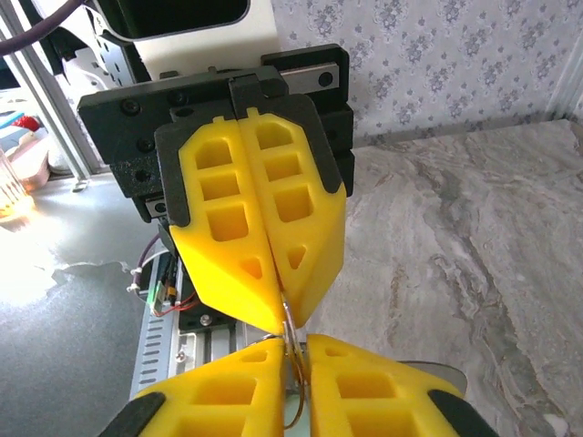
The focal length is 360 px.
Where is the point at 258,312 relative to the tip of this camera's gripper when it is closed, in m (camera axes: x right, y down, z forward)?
(-0.010, -0.011, 0.000)

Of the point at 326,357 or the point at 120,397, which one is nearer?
the point at 326,357

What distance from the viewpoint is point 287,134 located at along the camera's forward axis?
0.373ft

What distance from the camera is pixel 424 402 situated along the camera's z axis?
60 millimetres

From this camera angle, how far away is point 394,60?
0.668 m

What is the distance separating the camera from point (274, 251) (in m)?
0.094

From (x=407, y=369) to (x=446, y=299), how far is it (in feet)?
1.370

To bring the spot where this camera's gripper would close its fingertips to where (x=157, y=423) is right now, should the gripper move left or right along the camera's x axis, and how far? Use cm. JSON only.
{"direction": "left", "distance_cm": 2.3}

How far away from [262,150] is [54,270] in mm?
551

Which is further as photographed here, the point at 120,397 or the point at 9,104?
the point at 9,104

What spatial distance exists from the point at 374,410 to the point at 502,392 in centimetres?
39.3

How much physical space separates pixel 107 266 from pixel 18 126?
0.528m

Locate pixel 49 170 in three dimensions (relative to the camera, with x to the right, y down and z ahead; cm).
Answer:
(-49.2, -9.8, 71.3)

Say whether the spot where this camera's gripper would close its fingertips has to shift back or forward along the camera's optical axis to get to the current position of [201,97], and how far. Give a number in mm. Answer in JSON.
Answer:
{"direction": "forward", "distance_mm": 34}

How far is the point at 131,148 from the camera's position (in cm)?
13.2

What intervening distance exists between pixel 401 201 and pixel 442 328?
0.232m

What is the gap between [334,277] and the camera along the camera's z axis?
0.109m

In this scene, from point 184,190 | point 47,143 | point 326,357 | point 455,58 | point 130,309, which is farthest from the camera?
point 47,143

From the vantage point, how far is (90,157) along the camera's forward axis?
2.290ft

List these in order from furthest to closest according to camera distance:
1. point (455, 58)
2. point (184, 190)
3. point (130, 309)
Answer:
point (455, 58), point (130, 309), point (184, 190)

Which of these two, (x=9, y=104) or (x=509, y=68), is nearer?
(x=509, y=68)

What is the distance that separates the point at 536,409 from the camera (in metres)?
0.349

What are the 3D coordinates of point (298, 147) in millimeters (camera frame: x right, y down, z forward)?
(2, -22, 109)

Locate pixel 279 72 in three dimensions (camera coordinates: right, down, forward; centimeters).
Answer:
(-0.5, -5.9, 14.2)

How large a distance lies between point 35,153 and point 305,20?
600 millimetres

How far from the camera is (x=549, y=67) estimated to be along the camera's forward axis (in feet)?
2.394

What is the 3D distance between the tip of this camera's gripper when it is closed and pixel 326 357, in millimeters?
18
